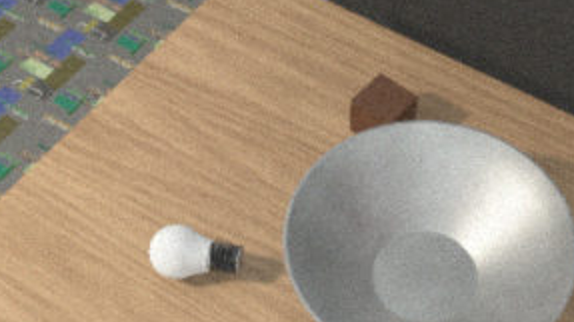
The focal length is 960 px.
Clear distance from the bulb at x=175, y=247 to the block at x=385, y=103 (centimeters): 17cm
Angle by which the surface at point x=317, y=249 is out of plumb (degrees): 48 degrees
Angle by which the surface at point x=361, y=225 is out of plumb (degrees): 52 degrees
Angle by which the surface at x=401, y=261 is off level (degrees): 0 degrees
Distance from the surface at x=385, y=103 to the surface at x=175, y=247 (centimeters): 23cm
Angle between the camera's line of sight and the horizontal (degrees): 53 degrees
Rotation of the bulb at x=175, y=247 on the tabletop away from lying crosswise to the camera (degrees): 11 degrees
